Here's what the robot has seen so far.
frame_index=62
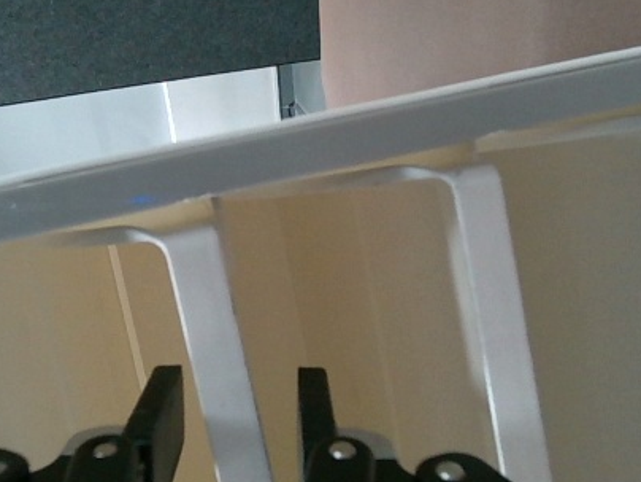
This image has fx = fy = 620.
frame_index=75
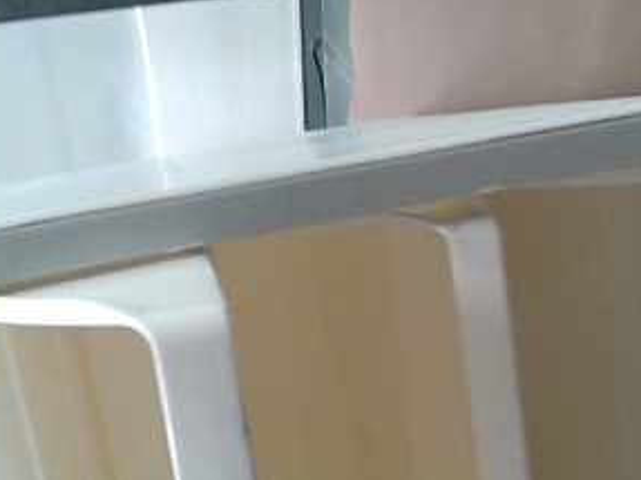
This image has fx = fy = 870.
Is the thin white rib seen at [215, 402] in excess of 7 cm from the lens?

yes

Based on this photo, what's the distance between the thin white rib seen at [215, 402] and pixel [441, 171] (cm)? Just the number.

7.5

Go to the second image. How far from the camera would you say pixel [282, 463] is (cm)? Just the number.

24.7

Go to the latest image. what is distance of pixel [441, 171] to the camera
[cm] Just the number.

18.7

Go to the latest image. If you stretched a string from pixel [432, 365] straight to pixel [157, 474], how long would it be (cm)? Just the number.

9.8

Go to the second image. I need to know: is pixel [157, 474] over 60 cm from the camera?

no

